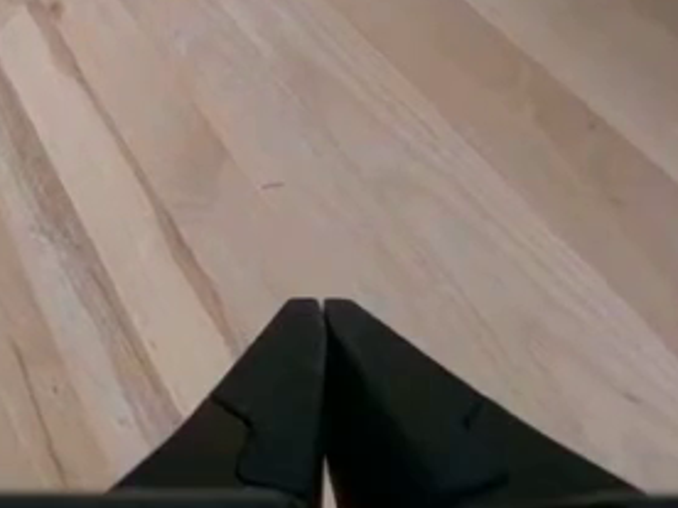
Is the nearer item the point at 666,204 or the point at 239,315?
the point at 666,204

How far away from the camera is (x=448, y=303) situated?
13.97 inches

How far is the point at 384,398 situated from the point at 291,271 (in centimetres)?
31.3

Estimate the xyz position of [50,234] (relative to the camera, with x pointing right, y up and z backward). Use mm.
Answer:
(-172, 11, -455)

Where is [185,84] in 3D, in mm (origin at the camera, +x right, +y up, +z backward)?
(-90, 99, -451)

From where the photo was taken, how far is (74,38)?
0.500 metres

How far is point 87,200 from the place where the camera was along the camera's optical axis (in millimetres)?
451

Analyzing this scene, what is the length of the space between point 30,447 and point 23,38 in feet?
0.924

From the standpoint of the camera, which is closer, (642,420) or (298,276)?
(642,420)

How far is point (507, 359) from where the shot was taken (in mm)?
339

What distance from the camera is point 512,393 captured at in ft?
1.097

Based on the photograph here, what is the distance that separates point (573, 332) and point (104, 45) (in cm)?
33.1

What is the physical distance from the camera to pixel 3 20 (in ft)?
1.755

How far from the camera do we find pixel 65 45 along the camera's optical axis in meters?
0.501

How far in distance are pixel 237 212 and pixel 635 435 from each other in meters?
0.208

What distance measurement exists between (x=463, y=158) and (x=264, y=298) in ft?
0.379

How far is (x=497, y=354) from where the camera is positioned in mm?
341

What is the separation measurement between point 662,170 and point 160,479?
0.319 meters

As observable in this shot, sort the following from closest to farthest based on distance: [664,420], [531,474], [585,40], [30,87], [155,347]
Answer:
[531,474] → [664,420] → [585,40] → [155,347] → [30,87]

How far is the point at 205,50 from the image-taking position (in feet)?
1.486

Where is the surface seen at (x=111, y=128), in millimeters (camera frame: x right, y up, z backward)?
(-138, 76, -462)

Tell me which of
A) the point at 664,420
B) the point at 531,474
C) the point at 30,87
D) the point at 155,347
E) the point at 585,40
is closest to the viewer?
the point at 531,474

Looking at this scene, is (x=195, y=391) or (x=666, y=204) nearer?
(x=666, y=204)
